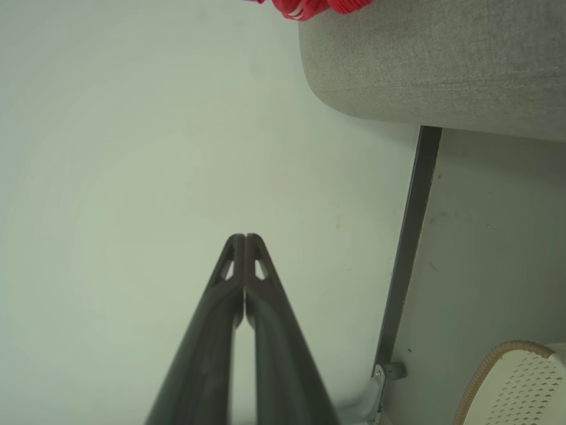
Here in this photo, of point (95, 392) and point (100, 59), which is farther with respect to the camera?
point (95, 392)

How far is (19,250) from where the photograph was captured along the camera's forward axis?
515 mm

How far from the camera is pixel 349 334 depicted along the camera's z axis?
0.824 meters

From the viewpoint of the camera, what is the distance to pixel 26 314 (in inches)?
22.06

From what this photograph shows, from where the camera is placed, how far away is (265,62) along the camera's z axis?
524mm

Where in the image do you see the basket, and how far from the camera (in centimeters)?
[545, 383], 39.0 centimeters

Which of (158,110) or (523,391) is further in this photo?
(158,110)

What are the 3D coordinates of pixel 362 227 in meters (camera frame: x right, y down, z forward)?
(0.185, 0.037, 0.706)

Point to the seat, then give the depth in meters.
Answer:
(469, 59), 0.177 meters

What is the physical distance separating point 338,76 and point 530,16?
215 millimetres

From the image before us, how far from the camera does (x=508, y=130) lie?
8.52 inches

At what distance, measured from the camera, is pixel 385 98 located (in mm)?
281

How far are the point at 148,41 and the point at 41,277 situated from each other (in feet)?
1.655

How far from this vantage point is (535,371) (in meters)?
0.373

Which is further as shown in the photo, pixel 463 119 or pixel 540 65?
pixel 463 119

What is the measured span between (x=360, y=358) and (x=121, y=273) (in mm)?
719

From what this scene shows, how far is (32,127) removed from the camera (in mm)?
455

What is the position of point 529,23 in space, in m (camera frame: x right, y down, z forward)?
(0.110, -0.084, 0.139)

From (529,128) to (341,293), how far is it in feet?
2.052
